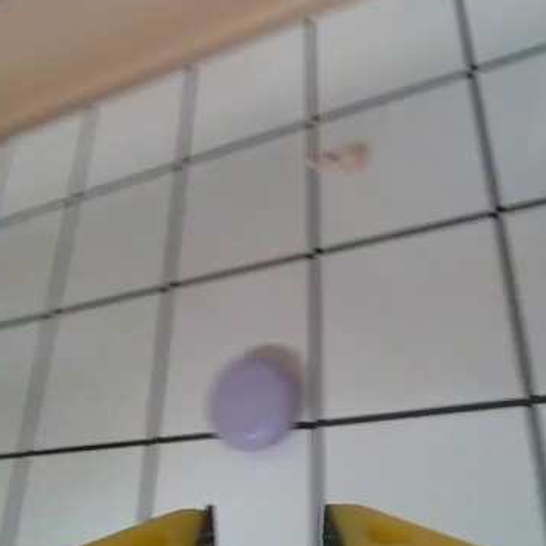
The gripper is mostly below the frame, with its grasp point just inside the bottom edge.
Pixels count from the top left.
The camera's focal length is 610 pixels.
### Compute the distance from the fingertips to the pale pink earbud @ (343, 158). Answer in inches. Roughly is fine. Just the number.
12

